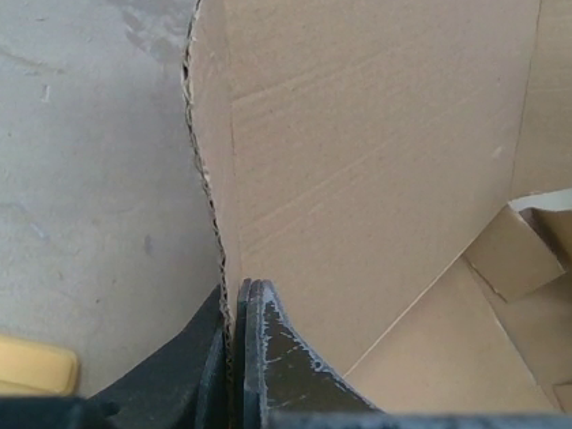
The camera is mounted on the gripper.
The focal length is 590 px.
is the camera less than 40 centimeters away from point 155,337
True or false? true
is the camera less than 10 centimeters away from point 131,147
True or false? false
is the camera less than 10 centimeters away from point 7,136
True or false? false
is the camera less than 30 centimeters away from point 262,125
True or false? true
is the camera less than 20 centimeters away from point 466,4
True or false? false
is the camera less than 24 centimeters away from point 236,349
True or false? true
